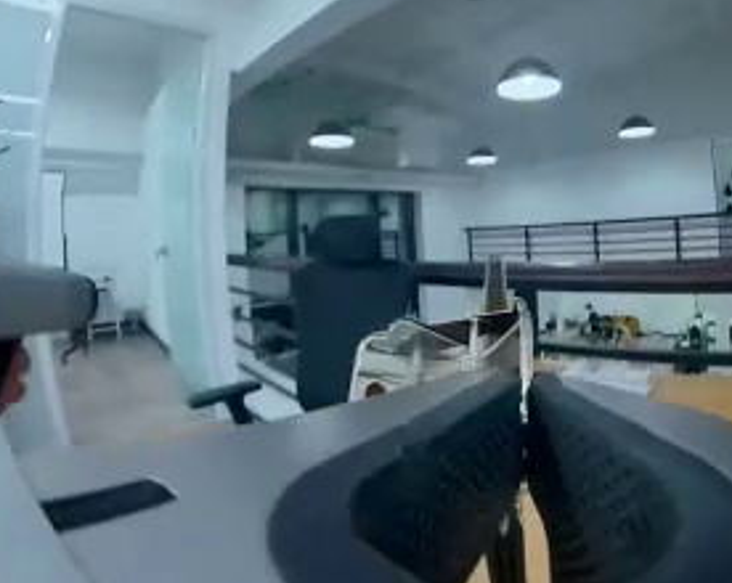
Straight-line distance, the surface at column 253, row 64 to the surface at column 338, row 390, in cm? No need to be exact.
My estimate is 272 cm.
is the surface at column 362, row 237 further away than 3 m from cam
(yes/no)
no
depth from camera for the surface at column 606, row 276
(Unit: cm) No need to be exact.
About 90 cm.
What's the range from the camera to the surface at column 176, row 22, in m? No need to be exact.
Its depth is about 2.84 m.
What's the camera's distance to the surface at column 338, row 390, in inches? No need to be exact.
61 in.
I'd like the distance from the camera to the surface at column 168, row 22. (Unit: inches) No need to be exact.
Estimated at 111 in.
